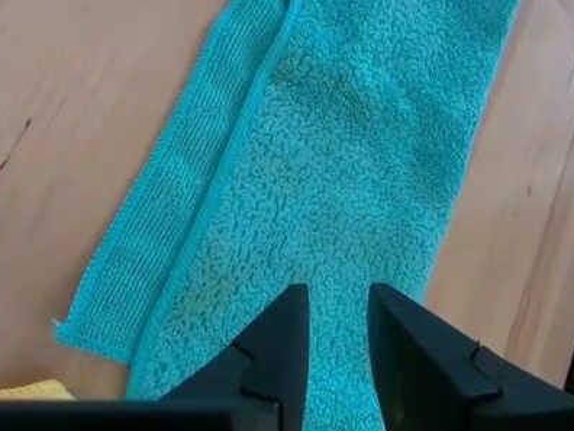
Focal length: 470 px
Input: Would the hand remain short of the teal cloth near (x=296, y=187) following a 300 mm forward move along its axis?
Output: No.
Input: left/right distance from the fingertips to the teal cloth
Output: Left 9 mm.
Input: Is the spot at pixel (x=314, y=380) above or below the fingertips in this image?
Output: Below.
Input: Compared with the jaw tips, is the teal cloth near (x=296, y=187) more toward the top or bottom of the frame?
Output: Top.
